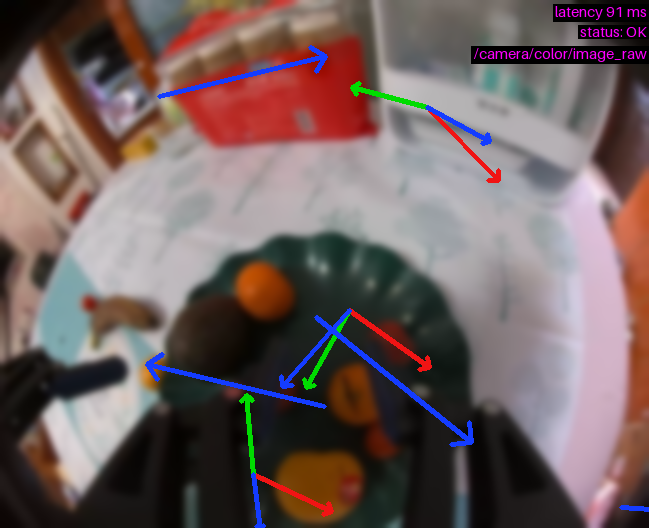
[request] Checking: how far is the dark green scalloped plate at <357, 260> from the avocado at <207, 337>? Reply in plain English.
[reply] From the dark green scalloped plate at <357, 260> to the avocado at <207, 337> it is 4.9 inches.
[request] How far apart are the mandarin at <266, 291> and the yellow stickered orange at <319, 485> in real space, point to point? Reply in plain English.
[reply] distance from the mandarin at <266, 291> to the yellow stickered orange at <319, 485> is roughly 5.1 inches
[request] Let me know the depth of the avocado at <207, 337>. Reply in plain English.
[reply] The photo places the avocado at <207, 337> at a depth of 5.7 inches.
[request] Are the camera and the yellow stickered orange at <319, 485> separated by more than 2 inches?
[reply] Yes
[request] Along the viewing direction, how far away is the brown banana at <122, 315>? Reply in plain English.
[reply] Seen from the camera, the brown banana at <122, 315> lies at a depth of 8.0 inches.
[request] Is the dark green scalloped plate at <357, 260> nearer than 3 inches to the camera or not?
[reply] No
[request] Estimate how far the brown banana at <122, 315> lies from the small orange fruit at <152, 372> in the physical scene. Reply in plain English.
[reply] A straight line from the small orange fruit at <152, 372> to the brown banana at <122, 315> would be 3.5 inches long.
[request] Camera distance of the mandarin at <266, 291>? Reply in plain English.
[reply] The estimated depth of the mandarin at <266, 291> from the camera is 6.6 inches.
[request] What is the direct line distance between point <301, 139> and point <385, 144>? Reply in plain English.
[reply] Point <385, 144> lies at a distance from point <301, 139> of about 4.7 inches.
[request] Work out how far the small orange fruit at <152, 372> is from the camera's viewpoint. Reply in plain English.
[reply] The depth of the small orange fruit at <152, 372> is 6.7 inches.
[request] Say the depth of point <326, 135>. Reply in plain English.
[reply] Point <326, 135> is at a depth of 11.9 inches.
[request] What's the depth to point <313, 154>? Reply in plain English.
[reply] The camera depth at point <313, 154> is 11.8 inches.
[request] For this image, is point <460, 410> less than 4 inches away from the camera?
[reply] Yes
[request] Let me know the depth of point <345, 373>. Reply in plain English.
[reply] Point <345, 373> sits 5.5 inches from the camera.
